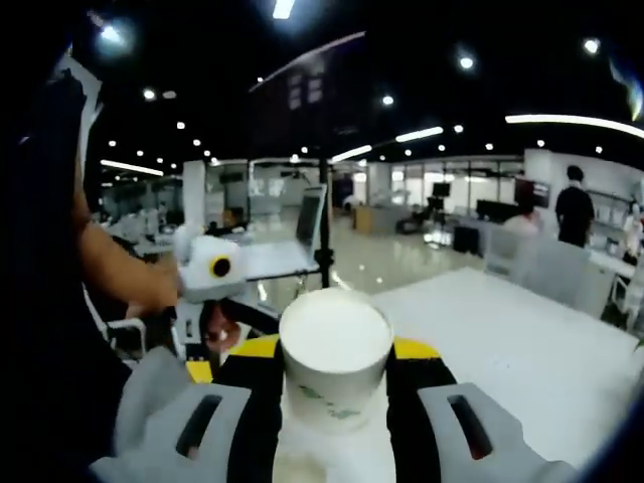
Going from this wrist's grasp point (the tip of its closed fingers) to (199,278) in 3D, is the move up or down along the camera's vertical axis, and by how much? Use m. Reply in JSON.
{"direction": "up", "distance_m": 0.021}

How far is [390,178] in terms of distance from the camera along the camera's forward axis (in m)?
5.65

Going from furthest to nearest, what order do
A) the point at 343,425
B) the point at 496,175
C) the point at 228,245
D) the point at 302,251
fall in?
the point at 496,175, the point at 302,251, the point at 228,245, the point at 343,425

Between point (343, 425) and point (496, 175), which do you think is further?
point (496, 175)

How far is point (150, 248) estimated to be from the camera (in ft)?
4.40

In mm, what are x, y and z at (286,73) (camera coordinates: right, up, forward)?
(-162, 607, 564)

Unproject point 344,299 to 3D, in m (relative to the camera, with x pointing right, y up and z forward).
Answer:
(0.006, -0.028, 0.108)

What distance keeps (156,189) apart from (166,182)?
38.6cm

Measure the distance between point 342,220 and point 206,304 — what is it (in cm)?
608.1

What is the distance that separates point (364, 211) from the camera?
5.48 meters

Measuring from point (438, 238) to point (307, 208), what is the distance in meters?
4.88

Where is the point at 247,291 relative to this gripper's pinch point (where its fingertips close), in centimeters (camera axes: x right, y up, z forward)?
(-11.9, -0.3, 12.4)

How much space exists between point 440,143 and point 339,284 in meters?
4.79

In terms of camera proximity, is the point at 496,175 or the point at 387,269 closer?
the point at 387,269

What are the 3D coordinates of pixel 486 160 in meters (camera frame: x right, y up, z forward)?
(4.034, 2.217, 4.184)

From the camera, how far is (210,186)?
5528 millimetres

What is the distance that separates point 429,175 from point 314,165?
3465 mm

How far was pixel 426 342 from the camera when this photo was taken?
0.49 metres

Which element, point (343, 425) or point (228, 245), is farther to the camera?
point (228, 245)

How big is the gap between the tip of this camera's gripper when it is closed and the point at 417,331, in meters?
0.51

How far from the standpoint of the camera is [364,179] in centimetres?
577.4

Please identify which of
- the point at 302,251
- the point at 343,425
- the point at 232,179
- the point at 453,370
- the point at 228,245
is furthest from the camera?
the point at 232,179

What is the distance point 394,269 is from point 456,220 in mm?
2500

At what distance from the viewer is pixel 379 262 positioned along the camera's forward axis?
3.77 metres

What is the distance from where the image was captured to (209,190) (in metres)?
5.54

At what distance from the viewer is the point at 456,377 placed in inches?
13.63

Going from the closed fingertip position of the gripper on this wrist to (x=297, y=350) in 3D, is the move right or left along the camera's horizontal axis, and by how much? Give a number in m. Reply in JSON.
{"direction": "left", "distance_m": 0.026}
